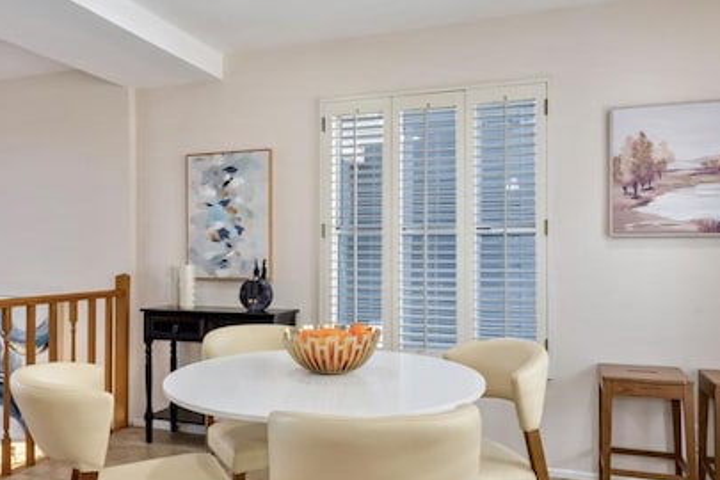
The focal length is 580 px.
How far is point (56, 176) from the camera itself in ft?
13.6

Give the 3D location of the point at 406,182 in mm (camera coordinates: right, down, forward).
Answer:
(262, -334, 3363)

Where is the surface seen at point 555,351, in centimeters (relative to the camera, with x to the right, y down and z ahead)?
(103, 59, 309)

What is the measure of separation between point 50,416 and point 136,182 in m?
2.73

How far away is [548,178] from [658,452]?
1.48 m

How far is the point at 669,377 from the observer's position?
2.68m

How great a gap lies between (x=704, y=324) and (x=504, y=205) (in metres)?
1.13

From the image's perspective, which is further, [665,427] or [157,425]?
[157,425]

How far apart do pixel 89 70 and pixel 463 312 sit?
2731 millimetres

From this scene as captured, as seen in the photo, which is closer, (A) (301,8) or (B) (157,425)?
(A) (301,8)

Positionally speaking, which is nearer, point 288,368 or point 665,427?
point 288,368

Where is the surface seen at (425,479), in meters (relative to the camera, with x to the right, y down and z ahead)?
(0.14, 0.51, 1.23)

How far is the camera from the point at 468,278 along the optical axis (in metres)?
3.21

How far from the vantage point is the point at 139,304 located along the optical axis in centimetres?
395

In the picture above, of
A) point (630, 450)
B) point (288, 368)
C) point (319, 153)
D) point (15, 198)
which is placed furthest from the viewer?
point (15, 198)

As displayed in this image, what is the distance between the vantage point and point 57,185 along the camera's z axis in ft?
13.6

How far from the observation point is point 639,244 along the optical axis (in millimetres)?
3007

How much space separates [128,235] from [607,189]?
303 centimetres

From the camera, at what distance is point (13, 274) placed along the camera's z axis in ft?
14.0

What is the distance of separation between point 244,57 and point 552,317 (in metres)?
2.48

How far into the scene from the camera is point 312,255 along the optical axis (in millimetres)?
3572

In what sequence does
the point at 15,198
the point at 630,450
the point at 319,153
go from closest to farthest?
the point at 630,450, the point at 319,153, the point at 15,198

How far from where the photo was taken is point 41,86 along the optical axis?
4.21 m
